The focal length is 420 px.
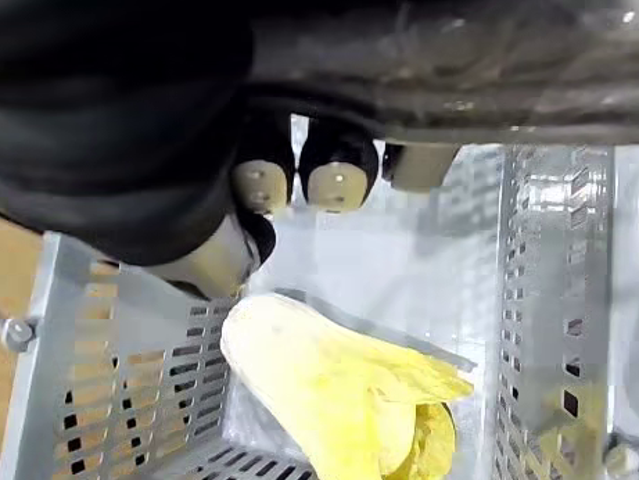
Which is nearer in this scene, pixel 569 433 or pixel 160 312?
pixel 569 433

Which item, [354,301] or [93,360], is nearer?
[93,360]

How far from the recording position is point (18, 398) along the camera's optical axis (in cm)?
20.7

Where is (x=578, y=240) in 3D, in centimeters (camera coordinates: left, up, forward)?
(-10.3, 0.0, 18.3)

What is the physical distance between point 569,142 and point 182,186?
0.062 m

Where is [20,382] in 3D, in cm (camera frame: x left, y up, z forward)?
(16.0, -7.6, 20.8)

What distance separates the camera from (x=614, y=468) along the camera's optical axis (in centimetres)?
13.9

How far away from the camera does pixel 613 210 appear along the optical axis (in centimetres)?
15.3

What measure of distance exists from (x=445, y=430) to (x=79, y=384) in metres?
0.254

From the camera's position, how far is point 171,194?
67 millimetres

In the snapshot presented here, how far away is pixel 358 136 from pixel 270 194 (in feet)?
0.081

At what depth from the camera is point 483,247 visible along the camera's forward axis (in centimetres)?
35.8

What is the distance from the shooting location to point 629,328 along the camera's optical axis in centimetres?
14.7

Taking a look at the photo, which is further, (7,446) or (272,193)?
(7,446)

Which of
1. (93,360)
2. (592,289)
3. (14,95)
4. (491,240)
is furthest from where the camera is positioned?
(491,240)

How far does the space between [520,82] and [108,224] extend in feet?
0.219

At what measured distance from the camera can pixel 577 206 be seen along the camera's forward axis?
190 mm

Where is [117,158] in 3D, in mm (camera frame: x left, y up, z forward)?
(28, 11, 55)

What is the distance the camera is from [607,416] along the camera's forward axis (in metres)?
0.145

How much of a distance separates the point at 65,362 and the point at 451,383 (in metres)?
0.248

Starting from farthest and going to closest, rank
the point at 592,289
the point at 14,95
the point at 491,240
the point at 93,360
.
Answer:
the point at 491,240, the point at 93,360, the point at 592,289, the point at 14,95

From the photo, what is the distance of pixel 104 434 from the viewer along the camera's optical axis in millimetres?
257

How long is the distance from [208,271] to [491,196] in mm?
311
